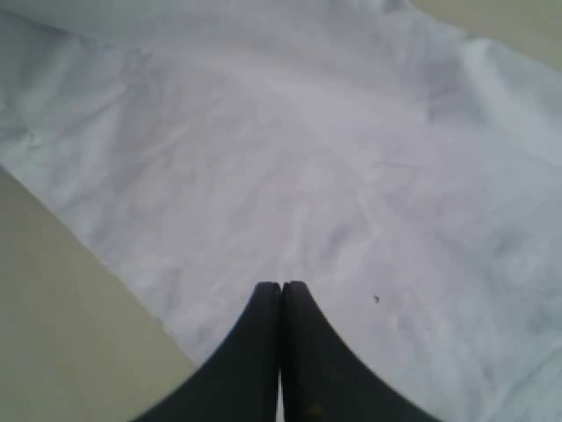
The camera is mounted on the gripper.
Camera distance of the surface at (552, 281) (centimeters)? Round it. 20
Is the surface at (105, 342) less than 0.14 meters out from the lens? No
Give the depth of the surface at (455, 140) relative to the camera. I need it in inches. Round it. 9
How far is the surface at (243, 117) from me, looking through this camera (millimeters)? 234
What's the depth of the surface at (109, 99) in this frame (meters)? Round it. 0.23
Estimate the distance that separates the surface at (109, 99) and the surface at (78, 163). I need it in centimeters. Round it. 4
